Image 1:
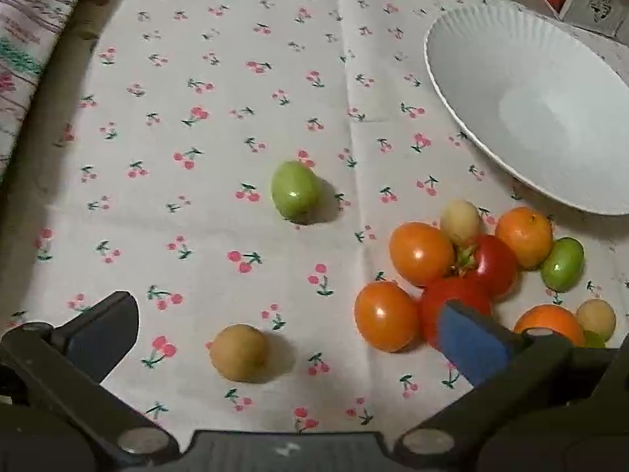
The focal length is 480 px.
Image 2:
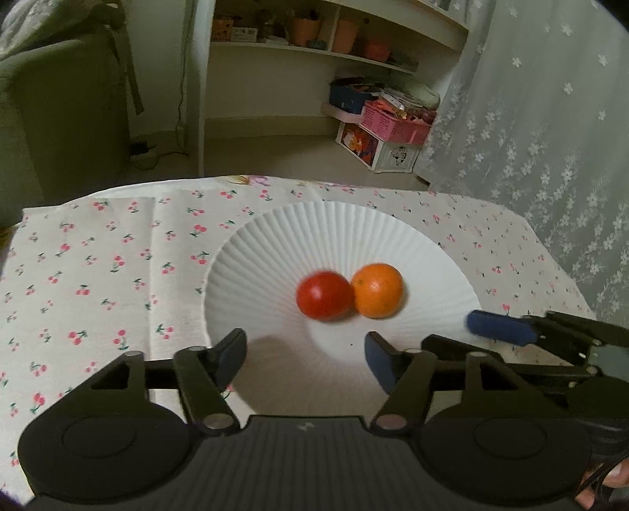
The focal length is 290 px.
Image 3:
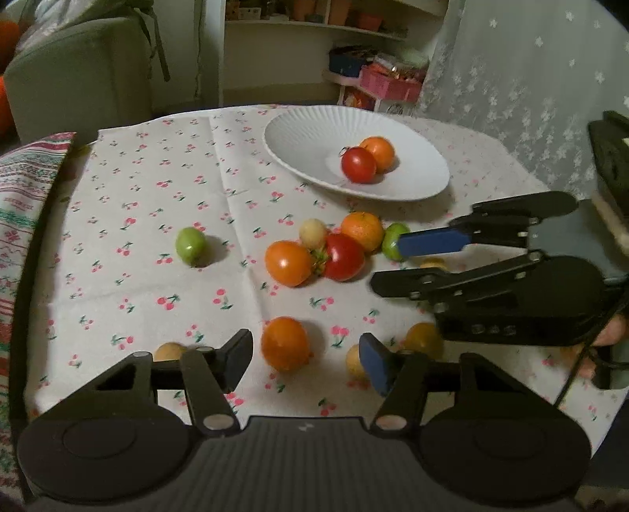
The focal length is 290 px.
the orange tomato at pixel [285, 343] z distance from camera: 16.7cm
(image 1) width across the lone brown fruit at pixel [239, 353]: 2.8cm
